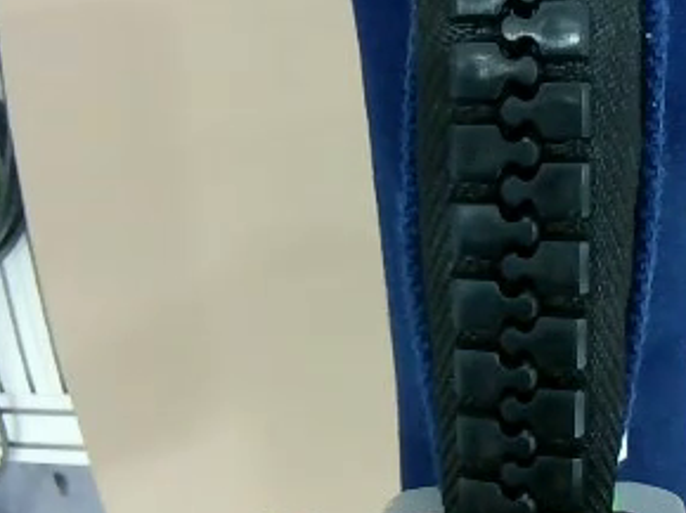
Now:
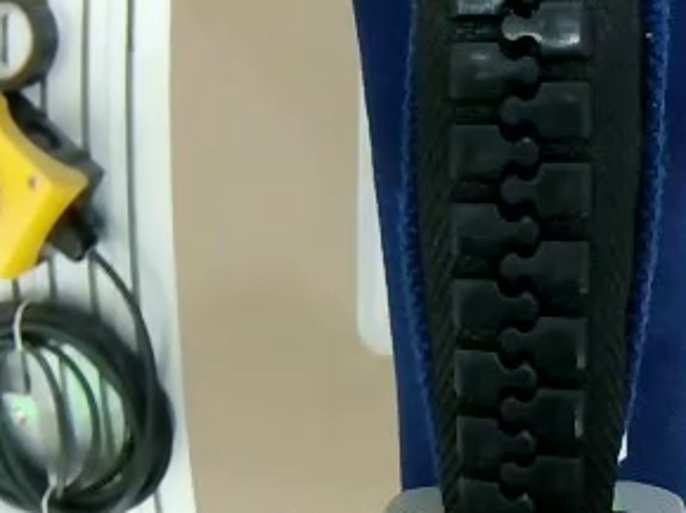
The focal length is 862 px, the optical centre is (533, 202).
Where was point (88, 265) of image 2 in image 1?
out of view
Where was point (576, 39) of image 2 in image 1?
moved
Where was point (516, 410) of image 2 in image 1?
on the gripper
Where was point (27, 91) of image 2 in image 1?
out of view
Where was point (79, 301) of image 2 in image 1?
out of view
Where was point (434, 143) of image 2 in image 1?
on the gripper
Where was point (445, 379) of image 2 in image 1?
on the gripper
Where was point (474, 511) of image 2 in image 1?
on the gripper
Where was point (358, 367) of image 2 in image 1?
out of view
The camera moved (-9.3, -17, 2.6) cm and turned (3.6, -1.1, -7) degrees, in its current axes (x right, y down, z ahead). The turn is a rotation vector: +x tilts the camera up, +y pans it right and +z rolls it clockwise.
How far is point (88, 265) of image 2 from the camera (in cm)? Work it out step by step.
Match in image 1: out of view, so can't triangulate
Depth by eye ≈ 47.5 cm
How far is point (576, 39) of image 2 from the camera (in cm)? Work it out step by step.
Match in image 1: it moved, so can't triangulate
Depth by eye ≈ 7.0 cm
